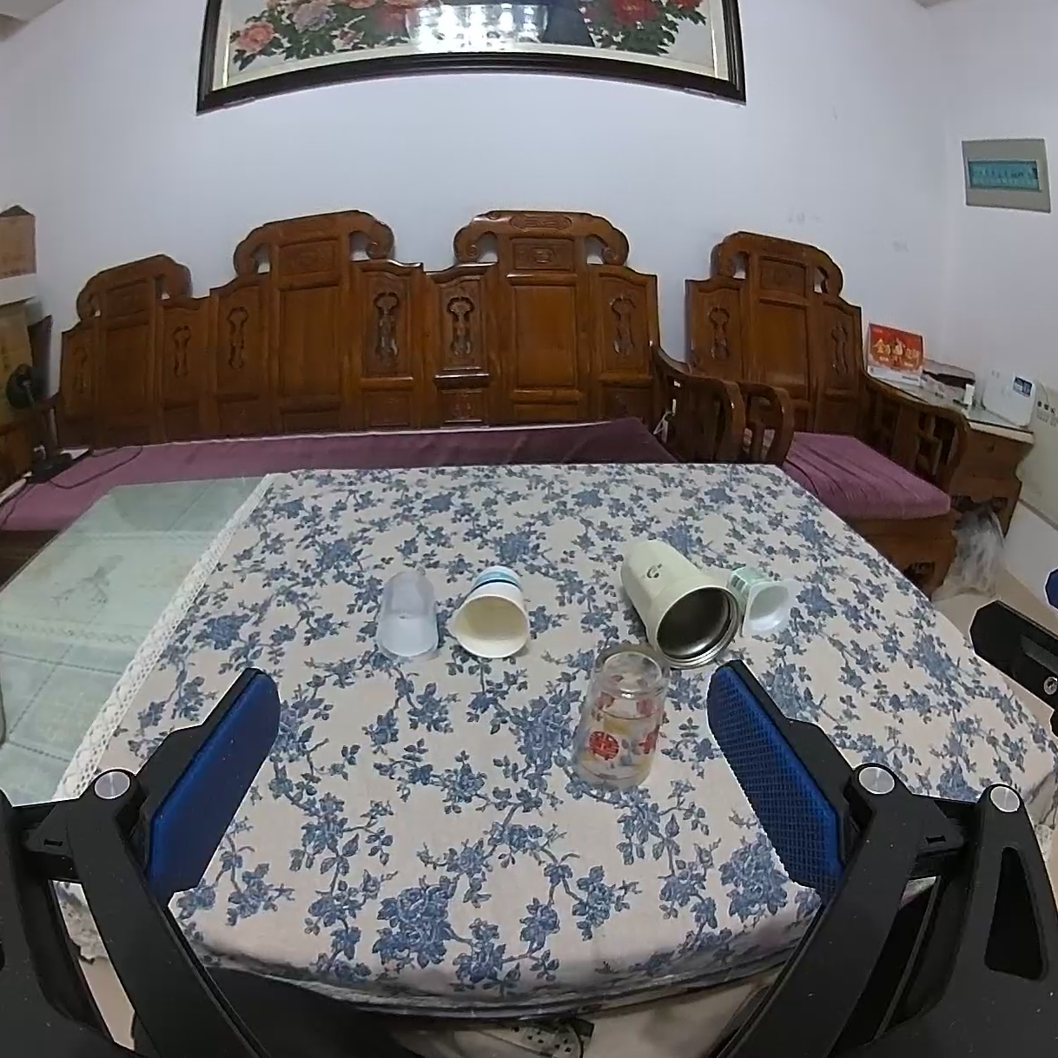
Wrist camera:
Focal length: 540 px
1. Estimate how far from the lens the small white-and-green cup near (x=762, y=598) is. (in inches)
Close to 20.4in.
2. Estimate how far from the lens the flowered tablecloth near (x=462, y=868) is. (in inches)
Close to 12.1in.
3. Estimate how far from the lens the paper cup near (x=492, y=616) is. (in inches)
Close to 19.7in.
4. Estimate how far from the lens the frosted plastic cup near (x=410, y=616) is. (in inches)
Close to 19.2in.
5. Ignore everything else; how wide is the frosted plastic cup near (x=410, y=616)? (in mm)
Around 56mm across.
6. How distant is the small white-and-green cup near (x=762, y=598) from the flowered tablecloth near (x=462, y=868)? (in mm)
They're about 402mm apart.
